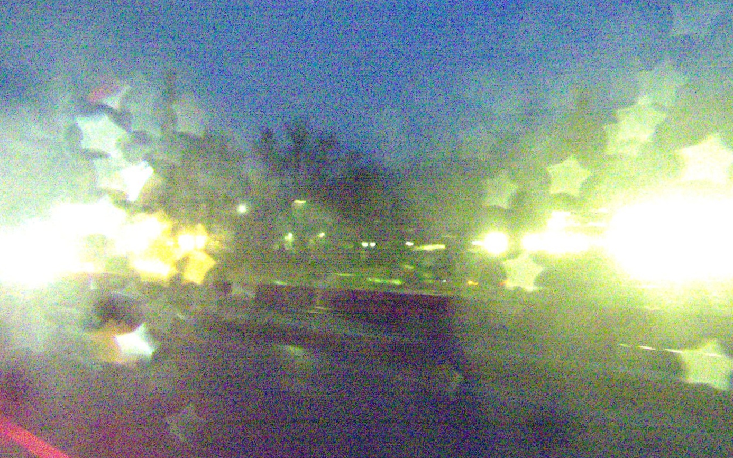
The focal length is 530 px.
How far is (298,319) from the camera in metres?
21.4

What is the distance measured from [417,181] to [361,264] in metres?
15.8

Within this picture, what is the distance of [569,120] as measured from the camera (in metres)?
41.5

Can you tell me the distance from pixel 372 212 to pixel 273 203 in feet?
41.8

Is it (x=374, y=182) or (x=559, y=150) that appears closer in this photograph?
(x=559, y=150)

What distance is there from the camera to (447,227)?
49482 millimetres

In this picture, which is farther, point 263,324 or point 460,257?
point 460,257

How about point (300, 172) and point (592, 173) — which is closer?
point (592, 173)

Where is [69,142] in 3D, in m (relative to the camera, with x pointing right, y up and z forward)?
(-1.83, 0.52, 3.20)

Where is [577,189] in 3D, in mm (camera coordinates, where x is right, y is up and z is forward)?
(15996, 2948, 40627)

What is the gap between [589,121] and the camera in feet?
134

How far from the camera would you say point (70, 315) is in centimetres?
1141

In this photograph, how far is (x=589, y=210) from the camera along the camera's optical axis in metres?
40.9

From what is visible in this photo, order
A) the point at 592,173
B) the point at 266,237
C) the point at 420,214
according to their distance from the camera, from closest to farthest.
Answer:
the point at 592,173
the point at 266,237
the point at 420,214

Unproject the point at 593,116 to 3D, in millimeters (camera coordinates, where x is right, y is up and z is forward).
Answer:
(17232, 8332, 40860)

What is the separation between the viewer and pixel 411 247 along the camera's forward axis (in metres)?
56.0

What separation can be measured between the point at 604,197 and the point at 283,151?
43.7 meters

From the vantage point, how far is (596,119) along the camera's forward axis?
4035 cm

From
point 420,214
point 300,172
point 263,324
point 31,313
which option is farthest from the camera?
point 300,172

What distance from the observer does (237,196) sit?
6327 centimetres

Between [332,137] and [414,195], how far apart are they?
75.3ft

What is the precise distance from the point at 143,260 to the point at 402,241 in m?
36.8

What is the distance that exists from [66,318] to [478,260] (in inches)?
1662
